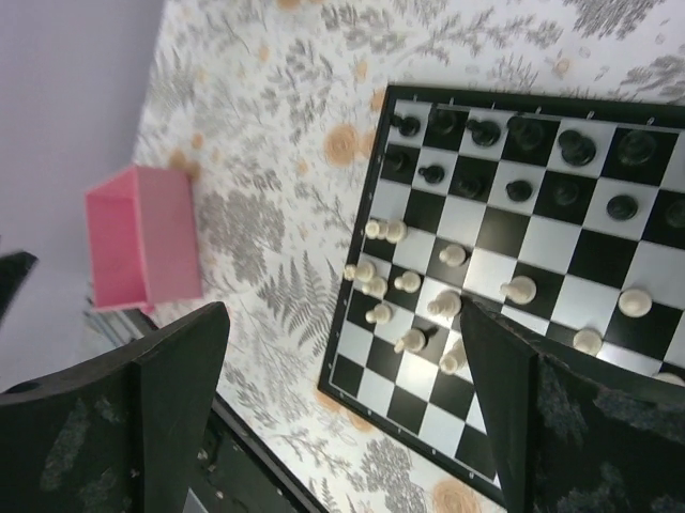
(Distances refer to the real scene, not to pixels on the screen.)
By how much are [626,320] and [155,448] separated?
26.2 centimetres

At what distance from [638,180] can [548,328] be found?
10.5 centimetres

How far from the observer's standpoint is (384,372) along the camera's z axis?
1.159 ft

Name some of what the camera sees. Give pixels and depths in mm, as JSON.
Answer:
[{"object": "board", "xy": [408, 407], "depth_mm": 341}]

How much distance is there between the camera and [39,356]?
72.4cm

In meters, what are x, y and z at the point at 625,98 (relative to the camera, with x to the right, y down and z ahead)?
(0.171, -0.100, 0.255)

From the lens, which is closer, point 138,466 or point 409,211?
point 138,466

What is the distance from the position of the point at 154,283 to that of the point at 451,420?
356 millimetres

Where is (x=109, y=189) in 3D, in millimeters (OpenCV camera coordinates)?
(-322, -97, 565)

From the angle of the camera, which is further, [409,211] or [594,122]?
[409,211]

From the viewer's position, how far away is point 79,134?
2.002 ft

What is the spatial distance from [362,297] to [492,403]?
248 millimetres

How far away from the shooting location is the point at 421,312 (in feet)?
1.086

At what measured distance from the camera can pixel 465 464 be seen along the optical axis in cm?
31.3

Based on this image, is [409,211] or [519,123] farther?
[409,211]

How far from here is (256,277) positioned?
47.1cm

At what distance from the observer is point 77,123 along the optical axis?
60.1 centimetres

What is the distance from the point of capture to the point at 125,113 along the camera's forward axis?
64.2 centimetres
